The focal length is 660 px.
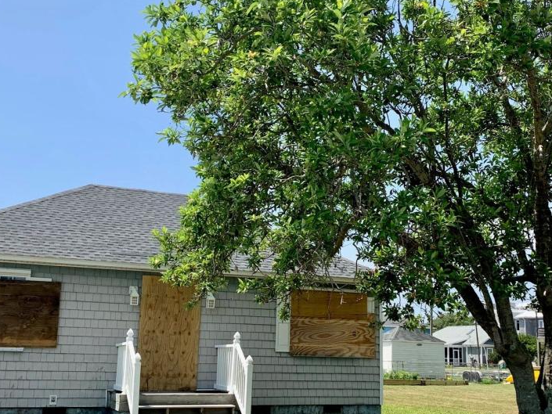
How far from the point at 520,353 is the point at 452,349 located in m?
61.9

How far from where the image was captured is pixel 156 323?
1359 centimetres

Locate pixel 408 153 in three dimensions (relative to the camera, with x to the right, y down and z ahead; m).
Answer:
(1.46, -0.60, 7.26)

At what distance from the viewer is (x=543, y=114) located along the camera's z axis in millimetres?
8771

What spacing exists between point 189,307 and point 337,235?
4.00 meters

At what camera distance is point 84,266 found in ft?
43.1

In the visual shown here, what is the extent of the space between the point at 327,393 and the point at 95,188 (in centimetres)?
772

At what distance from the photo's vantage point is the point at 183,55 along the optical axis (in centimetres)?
796

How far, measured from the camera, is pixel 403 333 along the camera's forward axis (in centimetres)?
4381

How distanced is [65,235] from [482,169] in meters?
8.50

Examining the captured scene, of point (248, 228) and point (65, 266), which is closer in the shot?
point (248, 228)

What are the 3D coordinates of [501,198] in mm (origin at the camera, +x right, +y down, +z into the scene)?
(3390, -128, 9797)

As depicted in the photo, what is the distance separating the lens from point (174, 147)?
33.3ft

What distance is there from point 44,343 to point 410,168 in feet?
26.2

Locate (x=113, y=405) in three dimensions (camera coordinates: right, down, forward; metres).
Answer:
(-3.15, 3.86, 12.83)

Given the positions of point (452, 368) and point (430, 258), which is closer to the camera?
point (430, 258)

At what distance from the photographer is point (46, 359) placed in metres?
12.9

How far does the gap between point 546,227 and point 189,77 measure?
17.4 feet

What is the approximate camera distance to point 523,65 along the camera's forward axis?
751 centimetres

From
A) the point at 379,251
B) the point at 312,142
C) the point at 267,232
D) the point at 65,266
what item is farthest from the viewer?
the point at 65,266

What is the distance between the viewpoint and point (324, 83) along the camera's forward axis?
316 inches

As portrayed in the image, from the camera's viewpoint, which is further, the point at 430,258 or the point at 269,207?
the point at 269,207

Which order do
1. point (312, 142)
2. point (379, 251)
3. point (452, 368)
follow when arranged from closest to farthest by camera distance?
point (312, 142) < point (379, 251) < point (452, 368)
